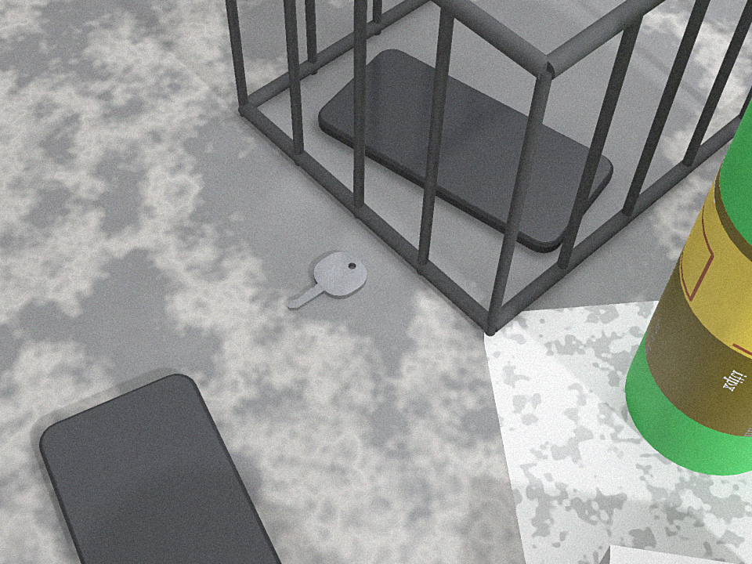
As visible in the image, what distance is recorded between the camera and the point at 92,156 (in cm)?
55.7

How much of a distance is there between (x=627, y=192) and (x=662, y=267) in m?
0.050

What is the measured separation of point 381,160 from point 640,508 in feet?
0.736

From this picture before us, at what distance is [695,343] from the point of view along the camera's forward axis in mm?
399

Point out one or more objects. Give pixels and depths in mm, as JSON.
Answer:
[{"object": "phone", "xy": [465, 148], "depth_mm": 554}]

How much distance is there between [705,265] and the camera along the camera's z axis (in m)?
0.375

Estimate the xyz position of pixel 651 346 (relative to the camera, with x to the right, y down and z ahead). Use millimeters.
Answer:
(117, 28, 439)

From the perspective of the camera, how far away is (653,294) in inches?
20.24

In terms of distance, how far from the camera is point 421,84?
580mm

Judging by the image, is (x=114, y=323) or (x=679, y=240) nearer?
(x=114, y=323)

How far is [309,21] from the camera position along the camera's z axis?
561 millimetres

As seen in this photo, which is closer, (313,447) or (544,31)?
(313,447)

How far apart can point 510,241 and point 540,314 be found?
82mm

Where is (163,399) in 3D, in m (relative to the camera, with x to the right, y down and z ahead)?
(-0.096, 0.053, 0.466)

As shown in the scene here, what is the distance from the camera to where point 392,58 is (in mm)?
592

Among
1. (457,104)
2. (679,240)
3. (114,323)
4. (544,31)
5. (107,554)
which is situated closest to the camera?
(107,554)

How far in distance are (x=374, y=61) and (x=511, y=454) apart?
248mm

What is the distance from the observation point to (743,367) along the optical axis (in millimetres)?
387
